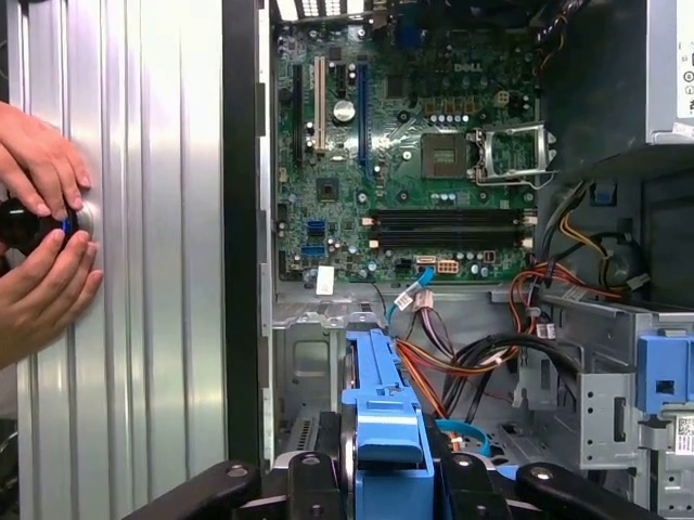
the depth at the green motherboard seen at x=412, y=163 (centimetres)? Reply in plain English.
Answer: Roughly 40.8cm.
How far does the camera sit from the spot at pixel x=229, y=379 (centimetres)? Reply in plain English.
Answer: The spot at pixel x=229, y=379 sits about 25.5cm away.
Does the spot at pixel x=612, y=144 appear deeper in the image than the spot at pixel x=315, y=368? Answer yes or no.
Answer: No
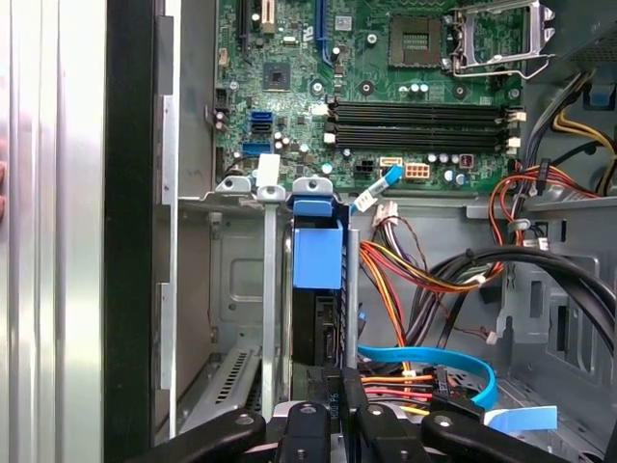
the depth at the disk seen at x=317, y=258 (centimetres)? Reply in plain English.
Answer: Roughly 16.6cm.
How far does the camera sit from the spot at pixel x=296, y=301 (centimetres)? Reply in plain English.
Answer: The spot at pixel x=296, y=301 sits about 17.1cm away.
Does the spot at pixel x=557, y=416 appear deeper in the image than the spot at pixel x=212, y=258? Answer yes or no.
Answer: No
